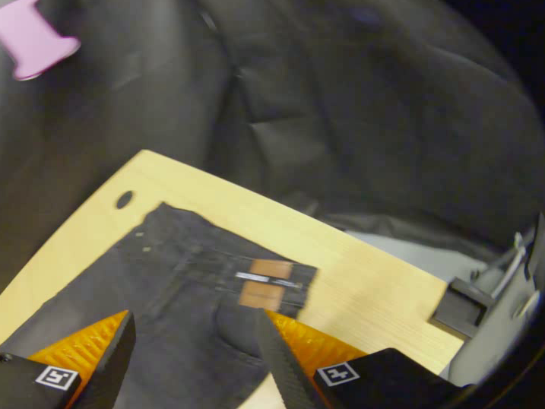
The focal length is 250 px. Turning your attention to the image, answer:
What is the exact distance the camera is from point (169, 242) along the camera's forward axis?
32.3 centimetres

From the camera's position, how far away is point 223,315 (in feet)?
0.754

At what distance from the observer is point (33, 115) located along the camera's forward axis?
0.299m

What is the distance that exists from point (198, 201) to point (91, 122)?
0.377 meters

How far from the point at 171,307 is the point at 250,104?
31.13 inches

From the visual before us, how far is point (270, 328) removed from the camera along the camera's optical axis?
116mm

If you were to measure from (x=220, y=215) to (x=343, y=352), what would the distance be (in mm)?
303

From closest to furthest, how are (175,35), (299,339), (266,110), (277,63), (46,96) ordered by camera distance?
(299,339), (46,96), (175,35), (277,63), (266,110)

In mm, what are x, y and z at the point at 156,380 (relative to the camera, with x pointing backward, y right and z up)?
(-177, -105, -219)

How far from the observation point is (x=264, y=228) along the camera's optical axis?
0.330m

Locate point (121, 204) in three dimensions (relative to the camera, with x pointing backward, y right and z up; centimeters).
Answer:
(-44.8, -31.9, 0.3)

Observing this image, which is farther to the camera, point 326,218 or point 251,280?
point 326,218

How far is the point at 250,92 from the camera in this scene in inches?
30.49

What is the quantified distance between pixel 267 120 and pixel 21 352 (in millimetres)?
1057

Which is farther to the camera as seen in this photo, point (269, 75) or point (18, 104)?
point (269, 75)

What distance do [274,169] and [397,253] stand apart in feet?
2.469

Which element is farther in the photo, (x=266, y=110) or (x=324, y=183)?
(x=324, y=183)

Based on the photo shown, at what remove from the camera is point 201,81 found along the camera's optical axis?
25.06 inches

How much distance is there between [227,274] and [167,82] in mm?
606

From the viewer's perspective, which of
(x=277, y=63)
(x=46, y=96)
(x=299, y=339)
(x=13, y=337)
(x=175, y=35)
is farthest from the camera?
(x=277, y=63)

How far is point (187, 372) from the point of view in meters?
0.186

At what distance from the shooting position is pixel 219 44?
619 millimetres

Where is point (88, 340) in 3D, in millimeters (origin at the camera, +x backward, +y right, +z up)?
(-70, -77, -72)
